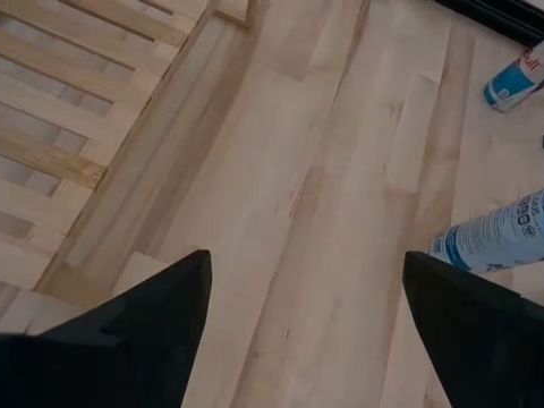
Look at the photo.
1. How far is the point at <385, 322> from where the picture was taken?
38.2 cm
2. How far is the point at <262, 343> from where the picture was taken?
34.7 cm
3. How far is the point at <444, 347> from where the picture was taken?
8.5 cm
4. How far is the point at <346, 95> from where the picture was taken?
47.8 cm
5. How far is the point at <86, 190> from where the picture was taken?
19.4 cm
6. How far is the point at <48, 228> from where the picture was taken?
18.4 cm
